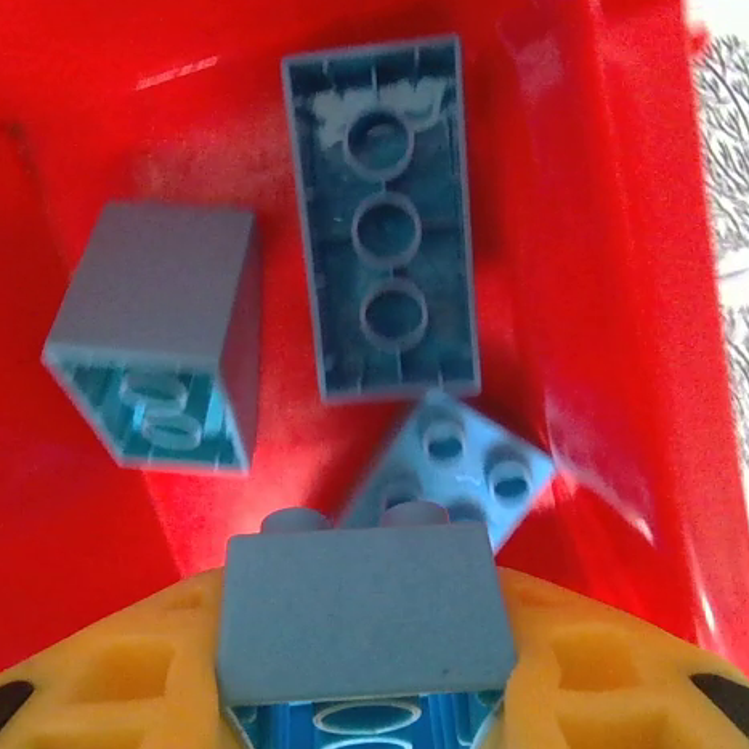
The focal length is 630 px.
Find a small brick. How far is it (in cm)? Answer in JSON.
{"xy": [451, 464], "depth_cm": 12.7}
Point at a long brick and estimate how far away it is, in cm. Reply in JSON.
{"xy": [380, 238], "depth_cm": 11.8}
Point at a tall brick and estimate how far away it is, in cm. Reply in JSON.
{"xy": [161, 326], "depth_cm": 11.3}
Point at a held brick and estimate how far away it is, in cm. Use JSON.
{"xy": [363, 632], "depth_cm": 6.8}
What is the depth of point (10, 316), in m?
0.12
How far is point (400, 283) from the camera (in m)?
0.12
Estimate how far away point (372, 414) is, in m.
0.15
